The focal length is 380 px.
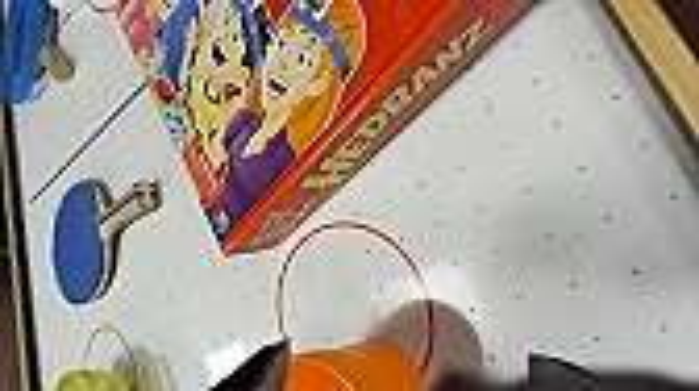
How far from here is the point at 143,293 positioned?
0.395 meters

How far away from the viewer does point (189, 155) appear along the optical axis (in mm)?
276

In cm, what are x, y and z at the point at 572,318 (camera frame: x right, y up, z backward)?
(10.7, -5.9, -18.0)

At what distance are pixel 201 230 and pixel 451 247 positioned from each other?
0.763 ft

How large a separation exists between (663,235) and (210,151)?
25.6cm

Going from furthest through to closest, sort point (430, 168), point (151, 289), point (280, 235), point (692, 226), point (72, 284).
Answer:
point (72, 284)
point (151, 289)
point (280, 235)
point (430, 168)
point (692, 226)

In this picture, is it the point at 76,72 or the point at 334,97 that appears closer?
the point at 334,97

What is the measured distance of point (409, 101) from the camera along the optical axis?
20.2 centimetres

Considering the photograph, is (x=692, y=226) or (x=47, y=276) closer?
(x=692, y=226)

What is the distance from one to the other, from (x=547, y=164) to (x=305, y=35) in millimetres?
143

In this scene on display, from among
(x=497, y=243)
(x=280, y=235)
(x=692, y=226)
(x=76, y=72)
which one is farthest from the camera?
(x=76, y=72)

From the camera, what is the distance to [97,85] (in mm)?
474

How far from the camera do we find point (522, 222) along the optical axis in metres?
0.194

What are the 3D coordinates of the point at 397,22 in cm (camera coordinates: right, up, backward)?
(2.2, 7.9, -17.2)

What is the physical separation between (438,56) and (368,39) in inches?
1.37

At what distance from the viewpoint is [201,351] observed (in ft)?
1.107

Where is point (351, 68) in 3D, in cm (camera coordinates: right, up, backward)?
(0.1, 6.3, -18.7)

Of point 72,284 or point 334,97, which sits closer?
point 334,97

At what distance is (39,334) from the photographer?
21.28 inches

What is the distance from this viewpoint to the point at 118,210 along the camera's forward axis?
1.263 ft

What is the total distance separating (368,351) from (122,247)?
1.138ft

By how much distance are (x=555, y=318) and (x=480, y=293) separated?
0.037 m

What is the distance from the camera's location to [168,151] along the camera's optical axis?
1.244 feet
